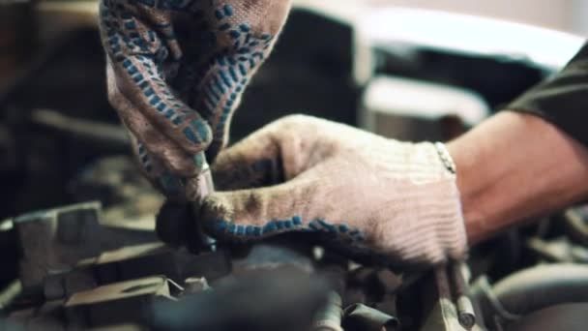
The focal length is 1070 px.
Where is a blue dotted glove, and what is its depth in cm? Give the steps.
Pixel: (338, 193)
Edges: (214, 173), (459, 208)
Size in pixels = √((459 - 214)² + (208 - 173)²) = 247 px
Actual size ≈ 16.6 cm
Distance = focal length · actual size / size in pixels = 1070 · 16.6 / 247 = 71.9 cm
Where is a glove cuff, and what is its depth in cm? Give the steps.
Pixel: (426, 206)
Edges: (422, 142), (429, 264)
Size in pixels = √((429 - 422)² + (264 - 142)²) = 122 px
Actual size ≈ 8.3 cm
Distance = focal length · actual size / size in pixels = 1070 · 8.3 / 122 = 72.8 cm
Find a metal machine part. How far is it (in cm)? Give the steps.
Pixel: (202, 194)
Edges: (202, 152), (203, 249)
Size in pixels = √((203 - 202)² + (249 - 152)²) = 97 px
Actual size ≈ 6.2 cm
Distance = focal length · actual size / size in pixels = 1070 · 6.2 / 97 = 68.4 cm
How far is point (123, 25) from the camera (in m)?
0.63
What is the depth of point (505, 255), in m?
0.83
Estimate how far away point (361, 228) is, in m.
0.70
